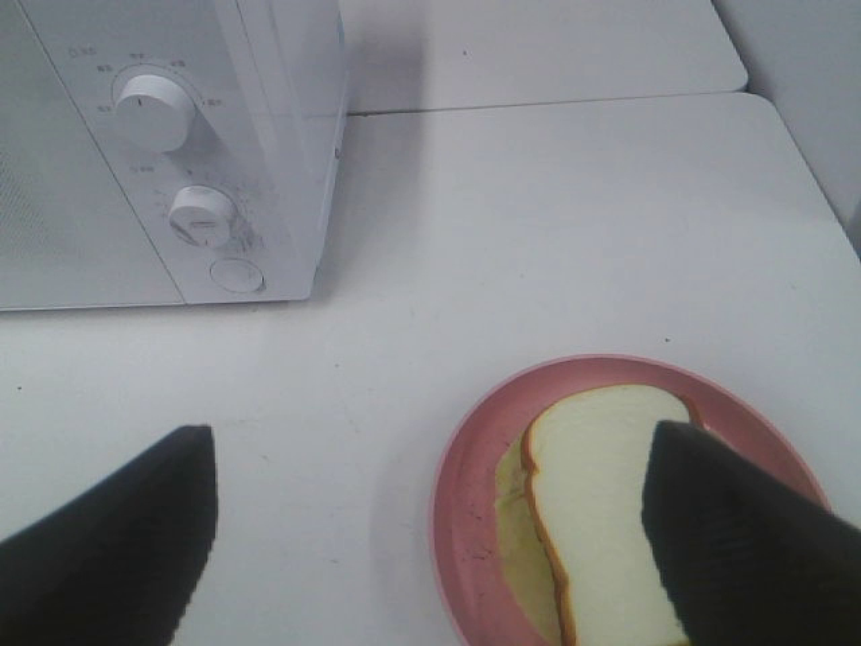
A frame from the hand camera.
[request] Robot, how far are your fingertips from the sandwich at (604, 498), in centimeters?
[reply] 24.9 centimeters
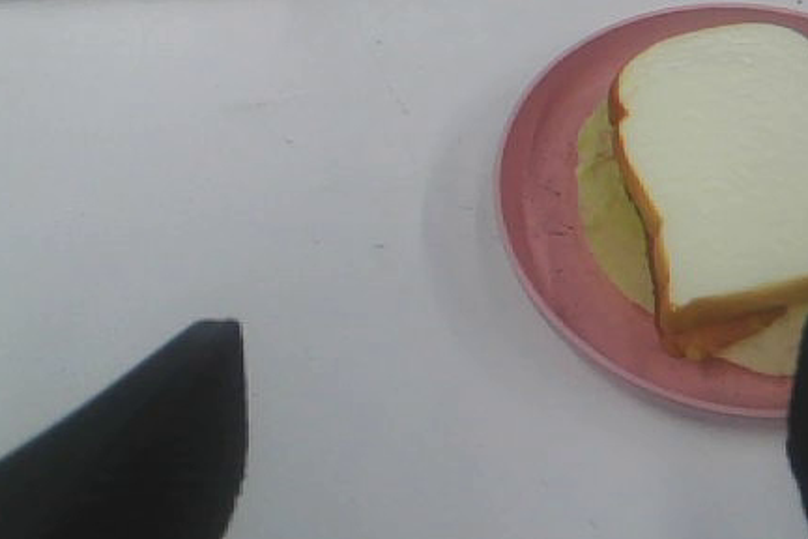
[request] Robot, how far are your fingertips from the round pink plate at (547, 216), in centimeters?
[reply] 29.9 centimeters
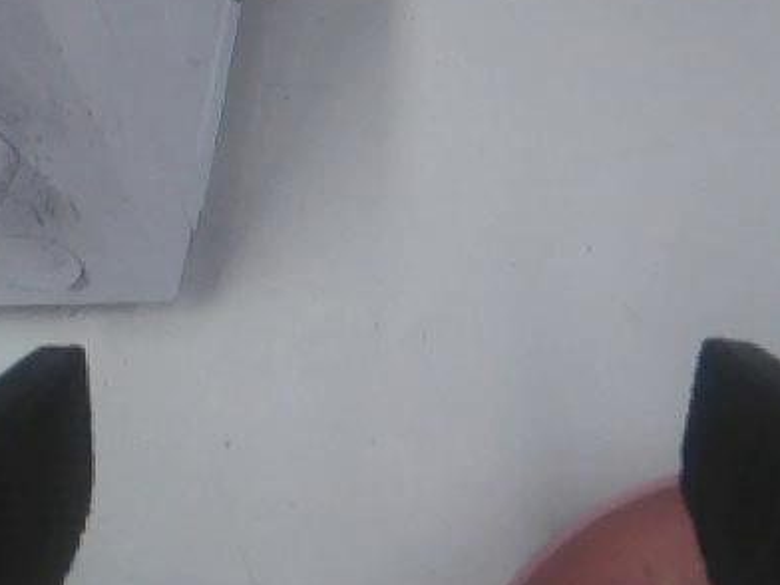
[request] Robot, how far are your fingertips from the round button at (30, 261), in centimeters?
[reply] 26.5 centimeters
